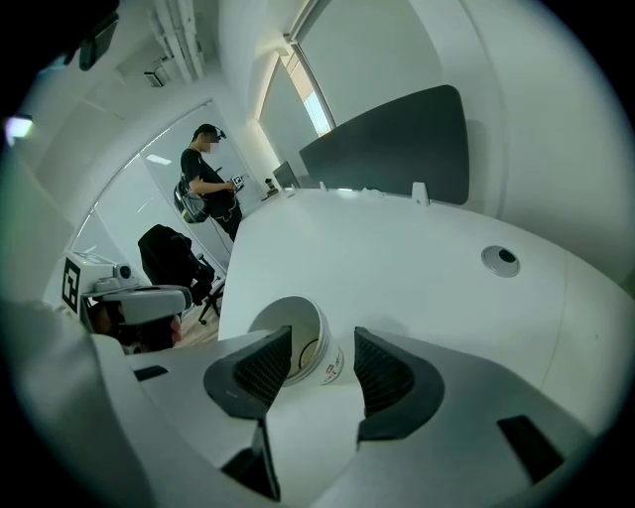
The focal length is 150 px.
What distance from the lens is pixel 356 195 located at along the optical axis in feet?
1.753

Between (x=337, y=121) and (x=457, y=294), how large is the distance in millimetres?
965

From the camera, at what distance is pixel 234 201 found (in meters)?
1.201

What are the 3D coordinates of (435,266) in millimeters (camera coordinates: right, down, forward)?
(181, 16, 202)

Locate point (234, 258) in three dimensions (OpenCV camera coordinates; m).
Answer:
(-0.358, 0.008, 0.577)

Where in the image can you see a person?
(208, 183)

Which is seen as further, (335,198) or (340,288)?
(335,198)

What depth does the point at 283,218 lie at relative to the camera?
27.59 inches

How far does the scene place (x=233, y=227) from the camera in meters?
1.224

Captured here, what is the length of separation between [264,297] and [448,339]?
336 millimetres

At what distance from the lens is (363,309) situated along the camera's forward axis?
20.9cm

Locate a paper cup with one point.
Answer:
(304, 341)

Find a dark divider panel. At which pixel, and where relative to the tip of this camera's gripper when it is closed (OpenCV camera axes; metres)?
(397, 149), offset (0.194, -0.314, 0.189)

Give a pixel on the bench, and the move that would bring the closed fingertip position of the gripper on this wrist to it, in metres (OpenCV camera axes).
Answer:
(397, 259), offset (0.143, -0.048, 0.141)

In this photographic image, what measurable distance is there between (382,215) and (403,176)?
0.396 feet

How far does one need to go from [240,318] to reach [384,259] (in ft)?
1.066

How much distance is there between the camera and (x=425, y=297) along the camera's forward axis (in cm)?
17.8

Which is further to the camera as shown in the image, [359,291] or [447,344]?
[359,291]

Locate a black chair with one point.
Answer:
(168, 259)

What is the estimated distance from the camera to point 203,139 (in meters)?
0.894

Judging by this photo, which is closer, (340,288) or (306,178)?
(340,288)

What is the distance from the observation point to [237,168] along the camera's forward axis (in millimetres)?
1656
